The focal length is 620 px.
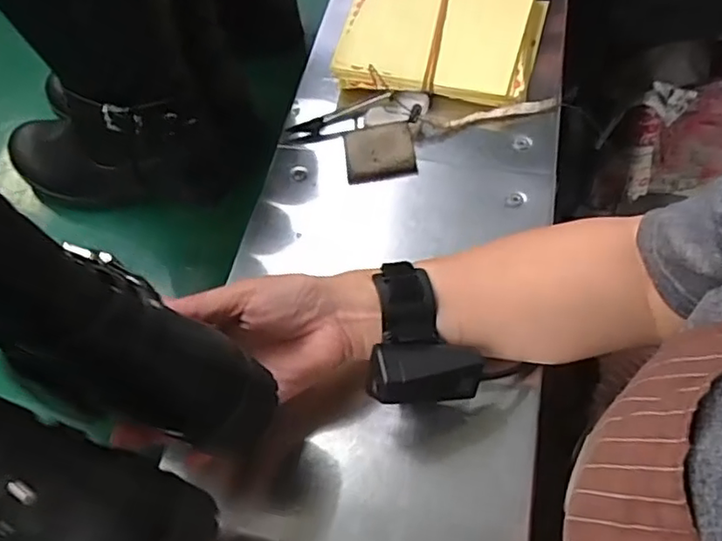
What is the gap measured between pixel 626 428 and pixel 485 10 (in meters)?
0.531

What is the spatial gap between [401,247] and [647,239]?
0.190 m

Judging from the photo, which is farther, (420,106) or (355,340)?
(420,106)

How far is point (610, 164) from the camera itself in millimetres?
1242

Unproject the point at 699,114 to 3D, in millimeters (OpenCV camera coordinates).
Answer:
(610, -279, 1110)

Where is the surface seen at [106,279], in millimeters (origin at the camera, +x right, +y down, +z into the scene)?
(-110, 4, 268)

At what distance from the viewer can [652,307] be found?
1.286ft

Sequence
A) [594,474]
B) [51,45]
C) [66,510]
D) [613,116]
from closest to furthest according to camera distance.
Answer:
[66,510] < [594,474] < [51,45] < [613,116]

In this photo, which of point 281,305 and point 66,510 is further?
point 281,305

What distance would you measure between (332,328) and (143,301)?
0.134 meters

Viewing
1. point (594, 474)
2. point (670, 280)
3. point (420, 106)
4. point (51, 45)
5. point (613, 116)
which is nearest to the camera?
point (594, 474)

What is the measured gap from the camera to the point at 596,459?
27.3 cm

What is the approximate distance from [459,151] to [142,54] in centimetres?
26.3

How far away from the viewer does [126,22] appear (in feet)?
1.357

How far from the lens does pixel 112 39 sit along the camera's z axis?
1.402 feet

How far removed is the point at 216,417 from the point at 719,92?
1099 millimetres

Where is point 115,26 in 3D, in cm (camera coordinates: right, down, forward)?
(-16.4, -16.3, 41.7)

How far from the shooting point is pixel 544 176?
0.512 meters

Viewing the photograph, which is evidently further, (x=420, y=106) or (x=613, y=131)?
(x=613, y=131)

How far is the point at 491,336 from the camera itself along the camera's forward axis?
1.301 feet

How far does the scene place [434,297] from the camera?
39.4 centimetres

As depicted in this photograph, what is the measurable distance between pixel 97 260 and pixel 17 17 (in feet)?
0.751

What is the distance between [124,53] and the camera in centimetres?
43.7
